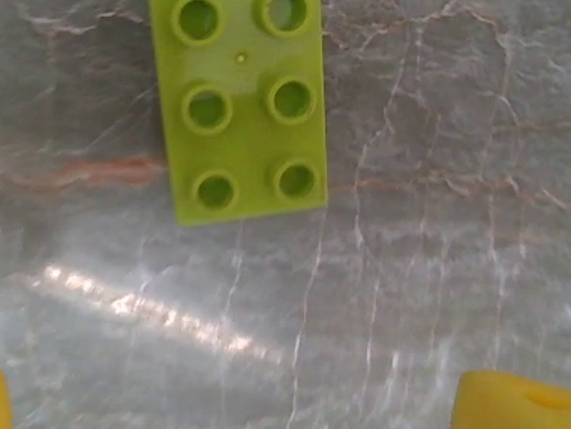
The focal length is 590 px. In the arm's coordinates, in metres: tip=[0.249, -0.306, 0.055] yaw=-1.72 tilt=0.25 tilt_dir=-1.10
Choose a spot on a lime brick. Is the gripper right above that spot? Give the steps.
Lime brick: at (233, 44)
Spot straight below the gripper: (192, 280)
Error right in the picture ≈ 0.008 m
Error up in the picture ≈ 0.053 m
Picture right, in the arm's axes = (cos(yaw), sin(yaw)) = (cos(-1.72), sin(-1.72)) = (-0.149, -0.989)
Picture up, in the arm's axes = (-sin(yaw), cos(yaw)) = (0.989, -0.149)
Move = error right × picture right + error up × picture up = 0.008 × (-0.149, -0.989) + 0.053 × (0.989, -0.149) = (0.051, -0.016) m
Goal = tip + move = (0.249, -0.306) + (0.051, -0.016) = (0.300, -0.322) m
Distance to move = √(0.051² + (-0.016)²) = 0.053 m
Lined up (within 0.02 m)? 0.053 ≥ 0.02, so no
